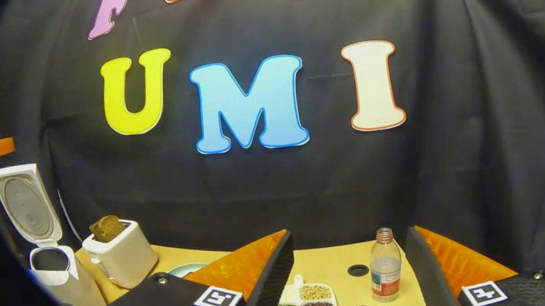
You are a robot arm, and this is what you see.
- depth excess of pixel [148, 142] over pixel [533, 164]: 16.7 inches
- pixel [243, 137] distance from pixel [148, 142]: 14.2 inches
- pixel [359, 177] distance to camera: 30.2 inches
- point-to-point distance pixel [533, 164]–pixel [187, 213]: 43.9 inches
